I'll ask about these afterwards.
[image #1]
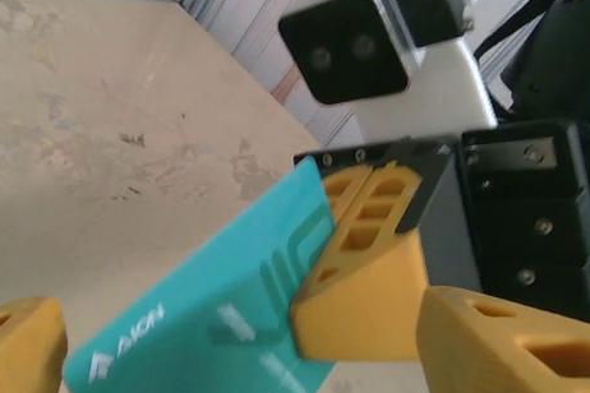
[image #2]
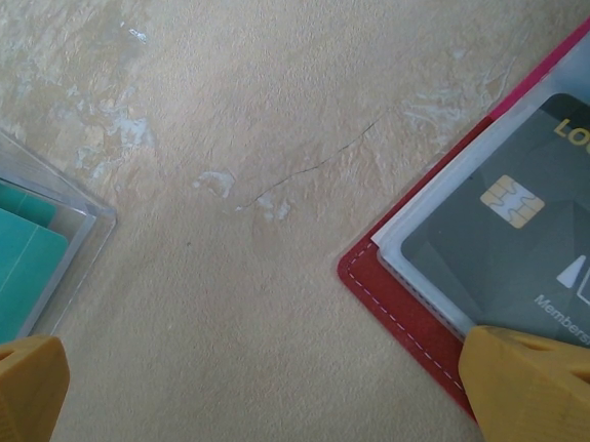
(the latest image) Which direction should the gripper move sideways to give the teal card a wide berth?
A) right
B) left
A)
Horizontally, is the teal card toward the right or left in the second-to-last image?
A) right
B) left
B)
